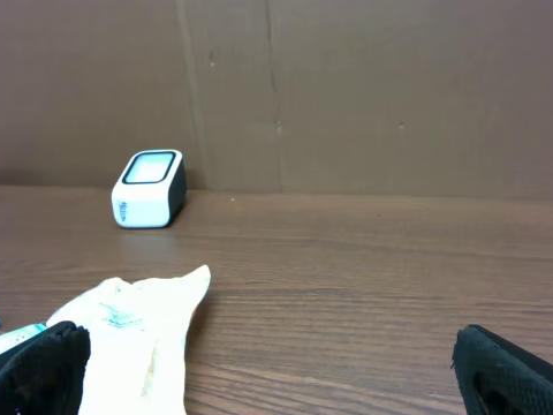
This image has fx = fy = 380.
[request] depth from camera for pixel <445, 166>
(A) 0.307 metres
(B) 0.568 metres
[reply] B
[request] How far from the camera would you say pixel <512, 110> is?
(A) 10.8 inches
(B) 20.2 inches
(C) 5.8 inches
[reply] B
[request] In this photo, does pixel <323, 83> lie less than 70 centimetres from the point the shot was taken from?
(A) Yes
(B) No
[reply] A
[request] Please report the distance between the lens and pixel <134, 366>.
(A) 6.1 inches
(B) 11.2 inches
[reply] B
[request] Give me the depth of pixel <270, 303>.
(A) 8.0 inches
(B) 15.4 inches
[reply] B
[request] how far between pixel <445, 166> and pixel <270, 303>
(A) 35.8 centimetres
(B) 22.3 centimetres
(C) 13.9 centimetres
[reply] A
